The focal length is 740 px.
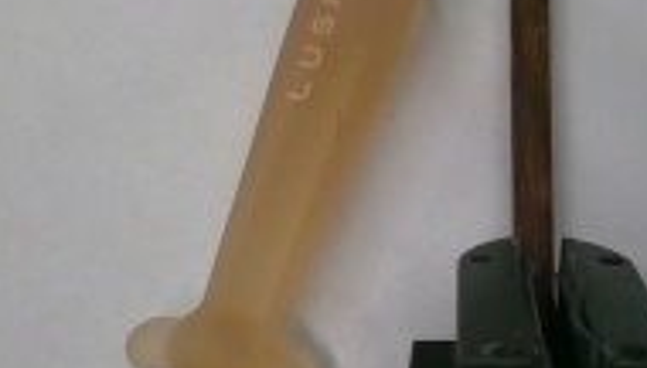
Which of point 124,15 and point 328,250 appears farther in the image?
point 124,15

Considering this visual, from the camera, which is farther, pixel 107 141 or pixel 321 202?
pixel 107 141

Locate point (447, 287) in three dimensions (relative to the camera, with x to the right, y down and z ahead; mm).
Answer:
(19, 16, 111)

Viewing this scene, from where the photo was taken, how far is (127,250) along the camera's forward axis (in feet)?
0.41

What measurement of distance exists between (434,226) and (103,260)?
0.05m

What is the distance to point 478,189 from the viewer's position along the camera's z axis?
11.6 centimetres

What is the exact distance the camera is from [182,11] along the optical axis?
0.454 ft

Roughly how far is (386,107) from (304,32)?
0.75 inches

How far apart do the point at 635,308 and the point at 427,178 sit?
49 mm

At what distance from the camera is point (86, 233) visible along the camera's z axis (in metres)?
0.13

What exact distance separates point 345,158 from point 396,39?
0.02 m

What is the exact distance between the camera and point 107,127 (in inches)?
5.21

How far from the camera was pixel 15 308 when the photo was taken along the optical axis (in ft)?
0.41

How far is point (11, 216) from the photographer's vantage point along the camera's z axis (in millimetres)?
130

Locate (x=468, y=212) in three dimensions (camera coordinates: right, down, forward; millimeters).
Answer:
(23, 5, 115)

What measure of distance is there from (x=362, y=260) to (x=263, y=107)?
0.03m

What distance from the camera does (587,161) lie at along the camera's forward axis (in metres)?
0.11

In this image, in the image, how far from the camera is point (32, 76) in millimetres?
139

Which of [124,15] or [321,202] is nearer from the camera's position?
[321,202]

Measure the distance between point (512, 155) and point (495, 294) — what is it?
4.0 cm

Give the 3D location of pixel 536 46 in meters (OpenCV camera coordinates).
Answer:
(0.035, -0.023, 0.120)
